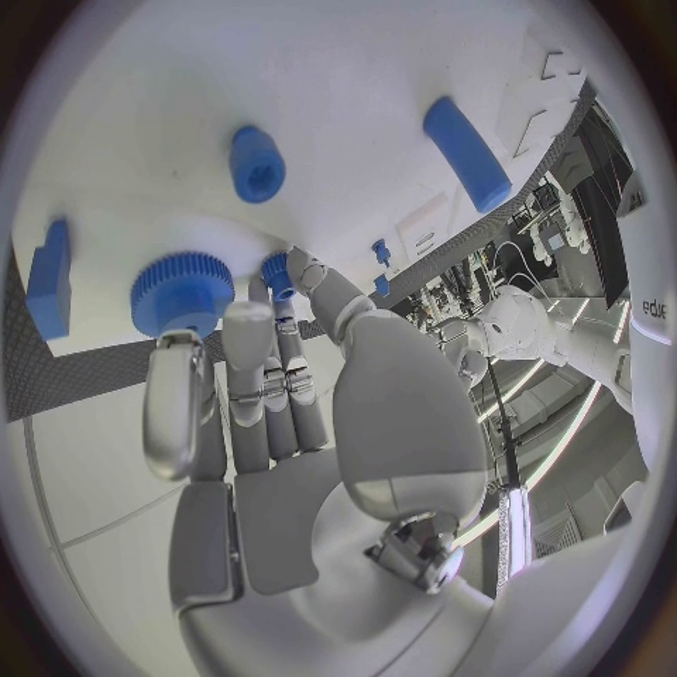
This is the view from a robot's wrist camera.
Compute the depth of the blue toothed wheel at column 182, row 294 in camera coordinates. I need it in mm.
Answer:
73 mm
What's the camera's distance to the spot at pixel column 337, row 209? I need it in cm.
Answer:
10.0 cm
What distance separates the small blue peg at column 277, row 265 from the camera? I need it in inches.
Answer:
4.5 in
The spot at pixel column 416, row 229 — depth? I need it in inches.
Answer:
6.4 in
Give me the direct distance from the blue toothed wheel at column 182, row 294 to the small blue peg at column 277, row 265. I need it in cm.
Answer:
5.9 cm
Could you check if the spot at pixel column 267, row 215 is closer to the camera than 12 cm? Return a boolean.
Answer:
True
